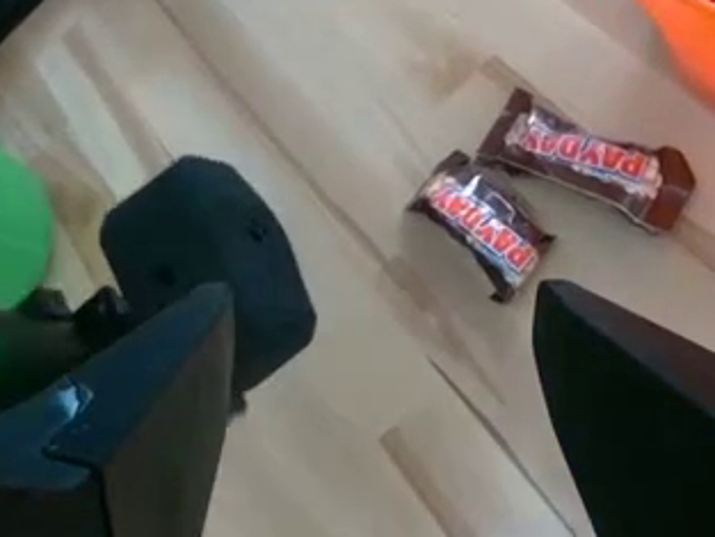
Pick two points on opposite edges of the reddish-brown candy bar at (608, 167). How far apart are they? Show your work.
Physical span ≈ 9.4 cm
Edge pixels: (494, 123), (686, 198)
Apparent span = √((686 - 494)² + (198 - 123)²) = 206 px
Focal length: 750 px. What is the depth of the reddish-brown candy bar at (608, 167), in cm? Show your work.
Depth = focal length · physical span / apparent span = 750 · 9.4 / 206 = 34.2 cm
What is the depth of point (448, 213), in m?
0.35
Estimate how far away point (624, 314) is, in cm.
9.4
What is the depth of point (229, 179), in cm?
22.1
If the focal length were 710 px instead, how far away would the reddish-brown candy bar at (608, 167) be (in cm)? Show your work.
Depth = focal length · physical span / apparent span = 710 · 9.4 / 206 = 32.4 cm
